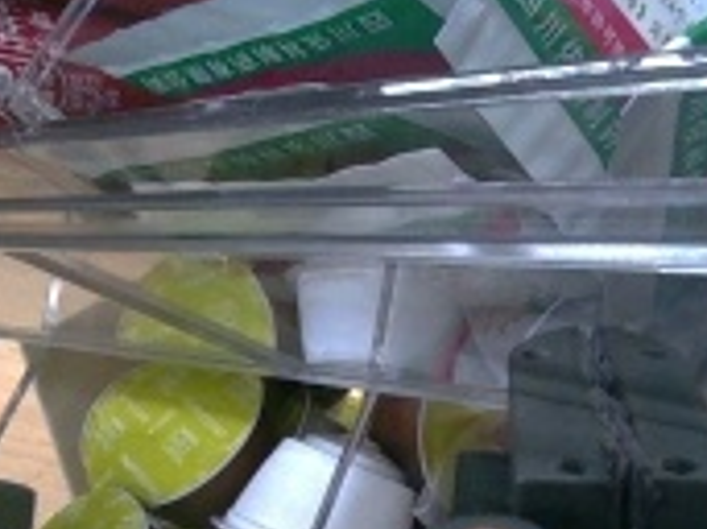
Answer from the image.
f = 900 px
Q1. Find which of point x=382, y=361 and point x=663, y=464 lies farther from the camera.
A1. Point x=382, y=361.

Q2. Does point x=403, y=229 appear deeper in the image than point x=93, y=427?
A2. No.

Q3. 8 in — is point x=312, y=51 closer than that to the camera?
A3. Yes.

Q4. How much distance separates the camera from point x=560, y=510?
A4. 3.0 in.

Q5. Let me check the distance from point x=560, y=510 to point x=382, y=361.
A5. 4.0 in.

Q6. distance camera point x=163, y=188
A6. 5.4 in.

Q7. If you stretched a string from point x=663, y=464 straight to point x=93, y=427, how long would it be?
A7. 8.5 in.

